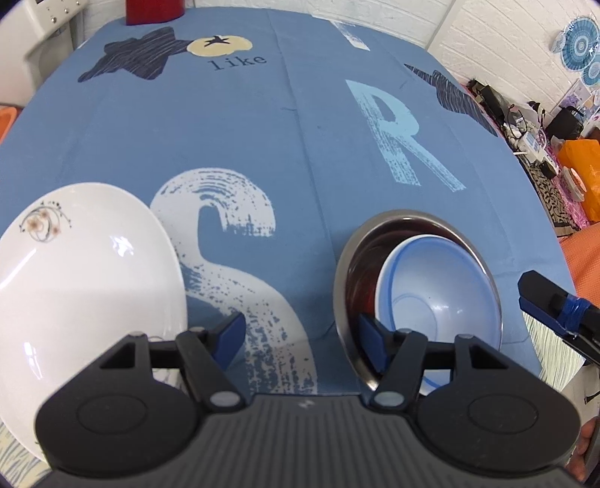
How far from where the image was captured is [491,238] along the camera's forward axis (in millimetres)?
288

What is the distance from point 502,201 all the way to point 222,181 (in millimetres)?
372

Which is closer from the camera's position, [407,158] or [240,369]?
[240,369]

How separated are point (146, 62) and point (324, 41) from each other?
0.326 meters

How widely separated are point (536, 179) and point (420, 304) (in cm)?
77.1

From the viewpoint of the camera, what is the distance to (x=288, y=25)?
1.440 feet

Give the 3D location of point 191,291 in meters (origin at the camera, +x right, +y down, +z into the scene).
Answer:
(-0.081, 0.029, 0.180)

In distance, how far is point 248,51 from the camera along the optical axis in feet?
1.130

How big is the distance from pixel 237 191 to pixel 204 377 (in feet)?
0.594

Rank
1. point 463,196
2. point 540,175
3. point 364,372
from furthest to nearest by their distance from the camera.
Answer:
1. point 540,175
2. point 463,196
3. point 364,372

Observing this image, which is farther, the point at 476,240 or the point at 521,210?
the point at 521,210

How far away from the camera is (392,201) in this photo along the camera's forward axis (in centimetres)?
26.5

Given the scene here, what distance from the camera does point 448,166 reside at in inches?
12.80

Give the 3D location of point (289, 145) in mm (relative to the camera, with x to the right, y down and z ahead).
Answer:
(-20, -103, 264)

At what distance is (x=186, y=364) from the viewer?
73 mm

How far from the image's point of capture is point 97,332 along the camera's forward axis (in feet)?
0.463

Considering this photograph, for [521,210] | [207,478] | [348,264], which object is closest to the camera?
[207,478]

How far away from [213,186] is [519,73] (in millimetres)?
1186

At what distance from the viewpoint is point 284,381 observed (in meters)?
0.170

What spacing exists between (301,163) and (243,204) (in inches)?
2.88

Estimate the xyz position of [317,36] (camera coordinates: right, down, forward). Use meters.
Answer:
(0.016, -0.419, 0.435)

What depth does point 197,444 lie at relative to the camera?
42 mm

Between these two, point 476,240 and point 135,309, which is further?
point 476,240
